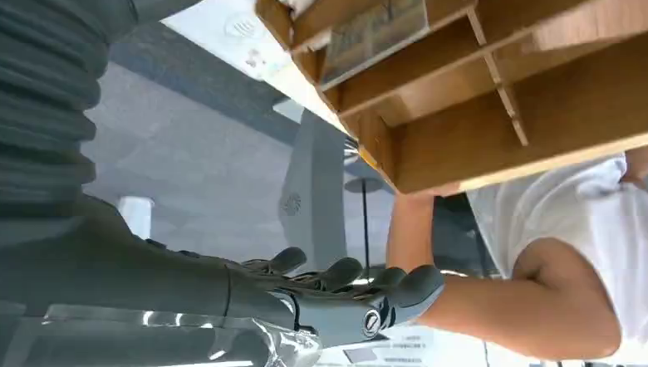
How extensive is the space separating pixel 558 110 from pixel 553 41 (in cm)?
4.3

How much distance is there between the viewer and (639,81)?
19.8 cm

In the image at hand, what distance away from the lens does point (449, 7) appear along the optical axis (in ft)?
0.578

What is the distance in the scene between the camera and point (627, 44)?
20.8cm

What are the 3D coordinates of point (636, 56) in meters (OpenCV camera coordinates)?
(0.182, -0.074, 0.203)

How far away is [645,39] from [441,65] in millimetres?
123

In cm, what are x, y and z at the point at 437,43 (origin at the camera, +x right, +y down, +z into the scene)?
(6.5, -8.0, 20.4)

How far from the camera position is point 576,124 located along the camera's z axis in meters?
0.212

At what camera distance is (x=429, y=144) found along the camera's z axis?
0.891ft

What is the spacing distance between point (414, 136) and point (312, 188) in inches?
44.70

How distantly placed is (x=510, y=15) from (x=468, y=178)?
0.105 metres

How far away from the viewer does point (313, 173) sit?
1436mm

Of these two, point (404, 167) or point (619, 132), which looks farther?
point (404, 167)

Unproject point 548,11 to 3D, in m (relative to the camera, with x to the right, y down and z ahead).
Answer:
(0.106, -0.082, 0.167)

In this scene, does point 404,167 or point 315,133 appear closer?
point 404,167

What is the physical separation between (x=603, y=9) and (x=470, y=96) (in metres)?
0.091

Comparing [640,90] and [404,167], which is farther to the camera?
[404,167]

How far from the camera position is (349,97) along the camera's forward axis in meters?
0.238

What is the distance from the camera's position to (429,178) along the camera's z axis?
0.865ft

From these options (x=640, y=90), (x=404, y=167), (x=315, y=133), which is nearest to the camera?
(x=640, y=90)

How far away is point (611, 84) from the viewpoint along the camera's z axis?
8.14 inches

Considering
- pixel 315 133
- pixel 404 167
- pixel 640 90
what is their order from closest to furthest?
pixel 640 90, pixel 404 167, pixel 315 133

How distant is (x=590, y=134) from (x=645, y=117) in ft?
0.084
